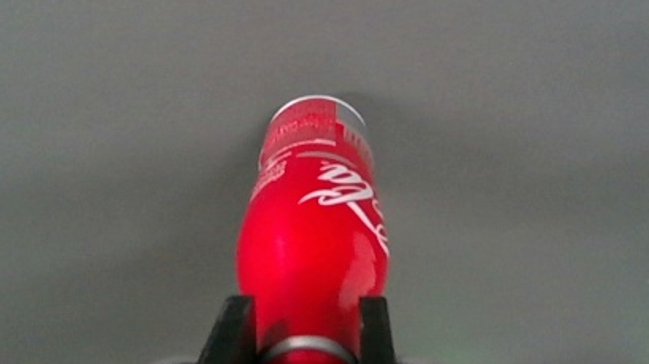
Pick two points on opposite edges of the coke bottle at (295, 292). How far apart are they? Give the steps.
Actual size: about 4.4 cm
Opposite edges: (240, 292), (384, 292)
Size in the image = 384 - 240 = 144 px
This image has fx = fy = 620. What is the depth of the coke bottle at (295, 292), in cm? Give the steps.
Distance = focal length * actual size / size in the image = 620 * 4.4 / 144 = 18.9 cm
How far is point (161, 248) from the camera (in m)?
0.325
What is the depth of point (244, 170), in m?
0.314
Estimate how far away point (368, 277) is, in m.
0.181
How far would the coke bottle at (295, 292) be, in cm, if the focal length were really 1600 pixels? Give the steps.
Distance = focal length * actual size / size in the image = 1600 * 4.4 / 144 = 48.9 cm
